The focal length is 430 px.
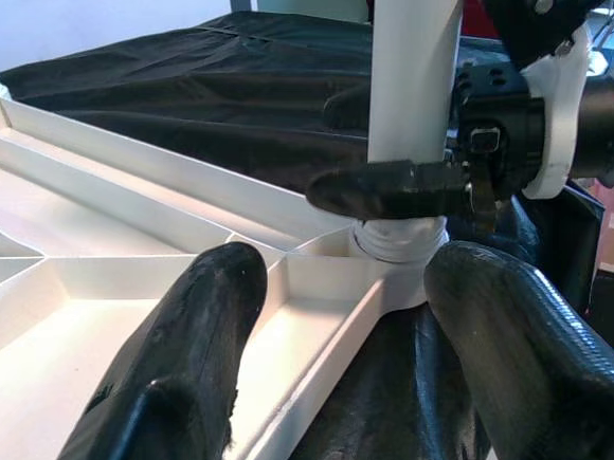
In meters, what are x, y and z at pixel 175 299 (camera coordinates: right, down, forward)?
(-0.022, 0.012, 0.072)

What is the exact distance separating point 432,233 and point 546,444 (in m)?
0.15

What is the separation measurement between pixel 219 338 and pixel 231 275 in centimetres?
1.6

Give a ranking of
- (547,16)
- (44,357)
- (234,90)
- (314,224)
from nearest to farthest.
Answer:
(547,16), (44,357), (314,224), (234,90)

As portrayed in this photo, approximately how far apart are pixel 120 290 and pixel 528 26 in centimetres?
22.1

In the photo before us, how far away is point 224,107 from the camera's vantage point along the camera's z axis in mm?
467

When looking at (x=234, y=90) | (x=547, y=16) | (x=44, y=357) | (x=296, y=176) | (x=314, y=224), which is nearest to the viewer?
(x=547, y=16)

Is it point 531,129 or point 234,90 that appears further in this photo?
point 234,90

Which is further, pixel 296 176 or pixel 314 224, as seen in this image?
pixel 296 176

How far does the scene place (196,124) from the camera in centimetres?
37.9

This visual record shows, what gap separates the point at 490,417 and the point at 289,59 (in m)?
0.58

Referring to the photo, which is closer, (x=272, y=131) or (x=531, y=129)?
(x=531, y=129)

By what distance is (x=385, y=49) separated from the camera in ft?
0.61

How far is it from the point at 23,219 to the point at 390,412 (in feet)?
0.88

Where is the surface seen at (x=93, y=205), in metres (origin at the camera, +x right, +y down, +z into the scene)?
(-0.149, -0.017, 0.301)

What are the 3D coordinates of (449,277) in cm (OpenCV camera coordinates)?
(3.1, 1.0, 9.2)

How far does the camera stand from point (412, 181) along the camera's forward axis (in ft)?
0.61

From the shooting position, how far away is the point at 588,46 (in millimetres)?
159

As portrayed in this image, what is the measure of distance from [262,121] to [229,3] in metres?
0.57

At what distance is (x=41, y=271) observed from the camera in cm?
21.4

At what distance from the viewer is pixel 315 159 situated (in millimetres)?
350

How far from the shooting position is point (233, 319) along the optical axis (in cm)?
7.9

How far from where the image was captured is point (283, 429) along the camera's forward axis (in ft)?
0.52
